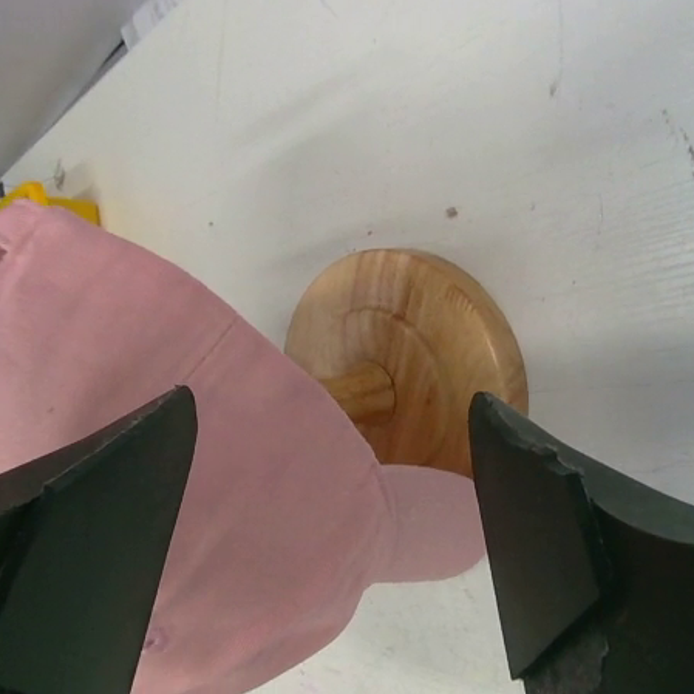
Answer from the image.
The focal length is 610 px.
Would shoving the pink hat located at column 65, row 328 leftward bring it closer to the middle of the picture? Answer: No
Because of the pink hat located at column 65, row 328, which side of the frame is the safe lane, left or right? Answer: Right
